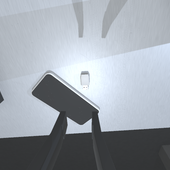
claw tip to the phone distance (centimetres): 14
axial distance tip to the USB stick (centimetres): 12
